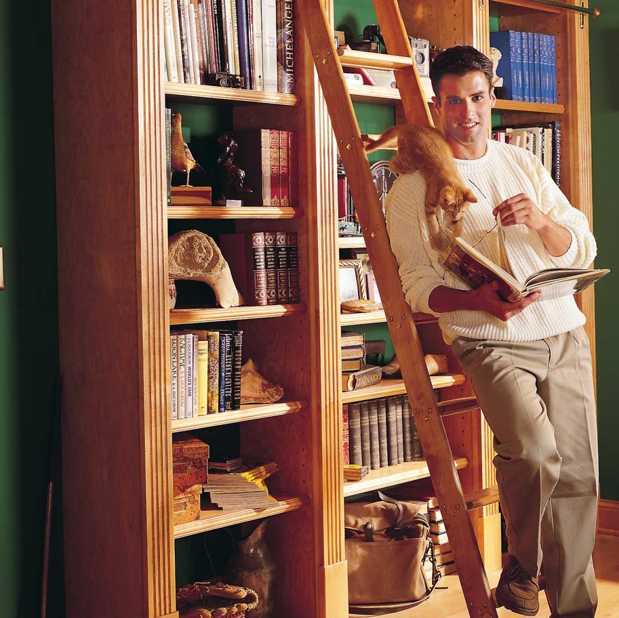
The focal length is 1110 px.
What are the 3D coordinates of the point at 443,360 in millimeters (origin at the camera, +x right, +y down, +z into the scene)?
(497, 192, 4111)

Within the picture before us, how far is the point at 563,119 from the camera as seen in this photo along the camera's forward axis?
4735 millimetres

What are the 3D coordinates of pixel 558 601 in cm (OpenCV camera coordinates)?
(70, 82, 311)

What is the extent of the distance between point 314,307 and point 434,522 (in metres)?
1.08

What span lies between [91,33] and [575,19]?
2287mm

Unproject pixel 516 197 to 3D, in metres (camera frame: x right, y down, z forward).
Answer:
(0.57, -0.30, 3.03)

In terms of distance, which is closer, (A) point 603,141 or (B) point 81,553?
(B) point 81,553

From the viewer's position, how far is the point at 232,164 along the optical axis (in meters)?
3.52

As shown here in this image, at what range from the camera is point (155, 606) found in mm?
3207

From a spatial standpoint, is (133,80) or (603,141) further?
(603,141)

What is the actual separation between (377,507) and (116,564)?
106 centimetres

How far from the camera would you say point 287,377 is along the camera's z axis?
372 cm

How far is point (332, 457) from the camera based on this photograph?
12.1 ft

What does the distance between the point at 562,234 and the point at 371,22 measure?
59.2 inches

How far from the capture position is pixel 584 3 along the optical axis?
15.5ft

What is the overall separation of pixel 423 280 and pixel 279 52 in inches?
38.9

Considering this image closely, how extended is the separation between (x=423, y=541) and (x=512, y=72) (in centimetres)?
193

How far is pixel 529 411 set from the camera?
3.01 metres

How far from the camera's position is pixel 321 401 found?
3641mm

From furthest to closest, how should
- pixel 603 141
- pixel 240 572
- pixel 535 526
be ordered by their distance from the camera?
pixel 603 141 > pixel 240 572 > pixel 535 526

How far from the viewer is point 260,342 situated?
3.80m

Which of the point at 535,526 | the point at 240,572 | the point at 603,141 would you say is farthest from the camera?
the point at 603,141

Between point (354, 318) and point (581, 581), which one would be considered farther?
point (354, 318)
